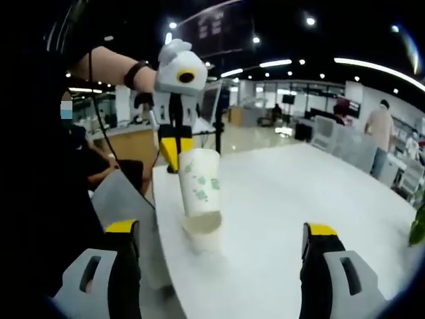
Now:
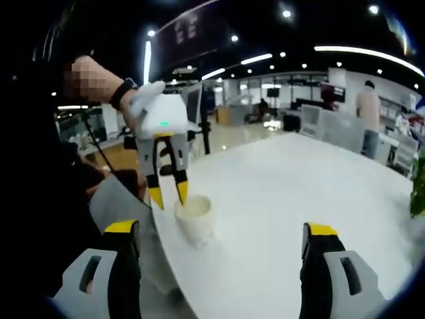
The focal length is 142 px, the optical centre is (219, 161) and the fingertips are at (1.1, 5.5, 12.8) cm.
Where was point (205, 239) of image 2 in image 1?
[209, 247]
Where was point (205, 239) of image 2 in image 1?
[209, 247]
